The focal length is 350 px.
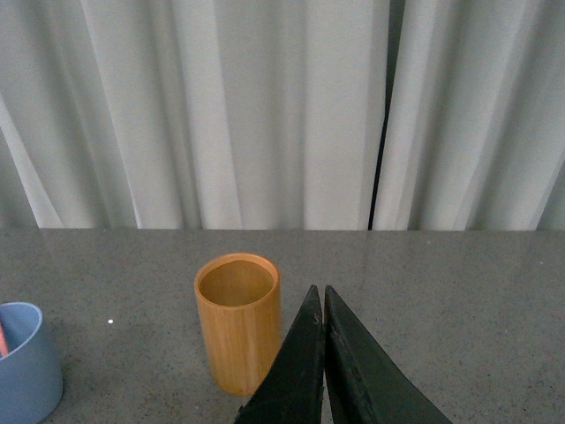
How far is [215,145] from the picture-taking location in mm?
568

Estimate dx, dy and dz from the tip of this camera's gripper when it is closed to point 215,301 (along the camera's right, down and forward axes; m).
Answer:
(-0.077, 0.065, 0.262)

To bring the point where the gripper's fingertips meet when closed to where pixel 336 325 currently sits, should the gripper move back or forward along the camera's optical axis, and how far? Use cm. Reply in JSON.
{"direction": "back", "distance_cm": 2.0}

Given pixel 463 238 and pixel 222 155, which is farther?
pixel 463 238

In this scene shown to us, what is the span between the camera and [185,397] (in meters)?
0.363

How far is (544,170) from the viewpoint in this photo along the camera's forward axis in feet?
1.923

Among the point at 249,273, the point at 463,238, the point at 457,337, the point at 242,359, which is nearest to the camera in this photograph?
the point at 242,359

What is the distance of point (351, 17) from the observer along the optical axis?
0.468m

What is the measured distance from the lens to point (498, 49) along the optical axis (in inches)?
19.31

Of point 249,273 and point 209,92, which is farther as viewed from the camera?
point 209,92

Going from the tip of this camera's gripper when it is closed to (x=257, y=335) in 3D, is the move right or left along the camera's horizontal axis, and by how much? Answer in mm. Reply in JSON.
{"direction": "left", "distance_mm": 32}

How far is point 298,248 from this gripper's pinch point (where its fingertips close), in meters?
0.501

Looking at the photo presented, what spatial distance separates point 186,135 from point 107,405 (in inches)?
16.29

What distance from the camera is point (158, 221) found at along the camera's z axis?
651 mm

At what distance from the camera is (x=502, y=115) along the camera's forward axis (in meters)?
0.559

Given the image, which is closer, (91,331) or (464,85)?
(91,331)

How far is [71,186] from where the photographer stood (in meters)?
0.624

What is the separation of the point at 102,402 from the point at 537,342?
0.503 meters

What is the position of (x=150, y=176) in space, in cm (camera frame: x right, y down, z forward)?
(-22.7, -6.9, 60.1)

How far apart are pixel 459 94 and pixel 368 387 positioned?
594mm

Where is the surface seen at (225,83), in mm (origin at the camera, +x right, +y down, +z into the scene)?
(-83, -192, 505)

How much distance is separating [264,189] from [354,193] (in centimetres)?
15.9

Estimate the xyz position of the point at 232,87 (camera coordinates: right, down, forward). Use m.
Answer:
(-0.074, -0.188, 0.513)

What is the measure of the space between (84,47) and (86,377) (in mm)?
482

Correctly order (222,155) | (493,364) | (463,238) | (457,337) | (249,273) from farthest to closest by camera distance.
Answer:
(463,238) > (222,155) > (457,337) > (493,364) > (249,273)

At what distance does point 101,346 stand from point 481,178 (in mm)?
644

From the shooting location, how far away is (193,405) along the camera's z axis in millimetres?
356
